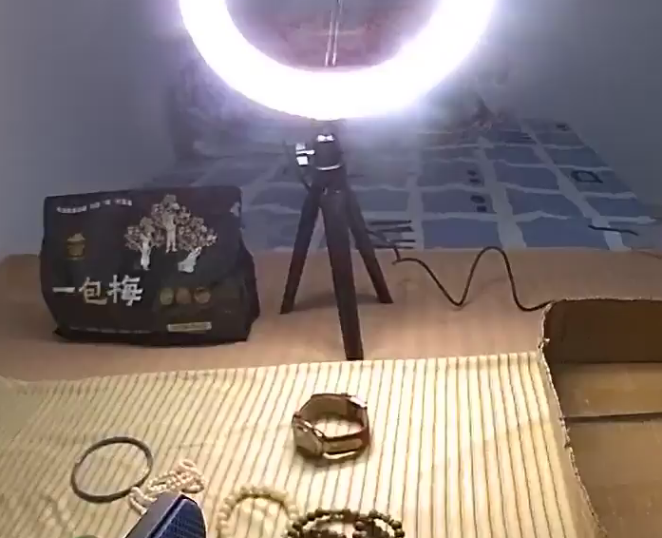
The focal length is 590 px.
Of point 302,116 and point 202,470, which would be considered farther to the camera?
point 302,116

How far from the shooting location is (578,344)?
1.537 ft

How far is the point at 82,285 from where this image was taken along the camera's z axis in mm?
579

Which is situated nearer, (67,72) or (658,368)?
(658,368)

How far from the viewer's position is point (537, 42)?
1.59m

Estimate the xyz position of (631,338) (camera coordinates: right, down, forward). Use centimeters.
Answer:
(25.9, 5.8, 45.8)

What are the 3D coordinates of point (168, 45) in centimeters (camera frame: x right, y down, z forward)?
(-40.9, -53.7, 130.9)

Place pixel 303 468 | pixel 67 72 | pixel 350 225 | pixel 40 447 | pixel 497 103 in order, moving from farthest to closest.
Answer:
pixel 497 103 → pixel 67 72 → pixel 350 225 → pixel 40 447 → pixel 303 468

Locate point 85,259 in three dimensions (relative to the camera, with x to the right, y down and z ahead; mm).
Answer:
(-260, -15, 579)

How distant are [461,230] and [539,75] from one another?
3.423 feet

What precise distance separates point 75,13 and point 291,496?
937 millimetres

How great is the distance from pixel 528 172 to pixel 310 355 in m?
0.75

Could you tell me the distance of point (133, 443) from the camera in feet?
1.45

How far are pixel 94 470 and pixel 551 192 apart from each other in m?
0.88

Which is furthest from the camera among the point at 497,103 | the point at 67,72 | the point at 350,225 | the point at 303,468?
the point at 497,103

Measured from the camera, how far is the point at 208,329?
22.50 inches

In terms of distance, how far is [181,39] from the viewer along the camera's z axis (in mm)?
1371

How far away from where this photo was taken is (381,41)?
1.548 feet

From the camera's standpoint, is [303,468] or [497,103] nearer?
[303,468]

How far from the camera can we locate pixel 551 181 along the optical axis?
1065 mm

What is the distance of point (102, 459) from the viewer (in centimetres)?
42.6

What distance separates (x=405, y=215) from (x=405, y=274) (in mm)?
242

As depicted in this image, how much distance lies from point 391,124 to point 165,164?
541 mm
